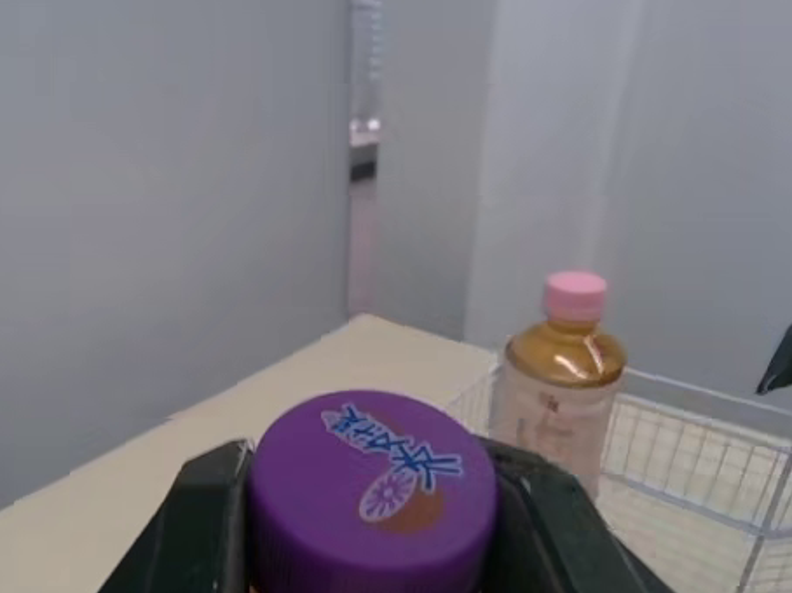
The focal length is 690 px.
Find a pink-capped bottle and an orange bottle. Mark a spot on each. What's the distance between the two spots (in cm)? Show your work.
Pink-capped bottle: pixel (562, 365), depth ~ 34.9 cm
Orange bottle: pixel (372, 490), depth ~ 8.0 cm
Difference in the image plane ~ 12.8 cm
Depth difference = 34.9 - 8.0 = 26.9 cm
Straight-line distance = sqrt(difference in the image plane**2 + depth difference**2) = sqrt(12.8**2 + 26.9**2) = 29.8 cm
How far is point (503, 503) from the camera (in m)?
0.080
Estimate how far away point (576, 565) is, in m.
0.065
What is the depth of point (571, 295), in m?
0.339
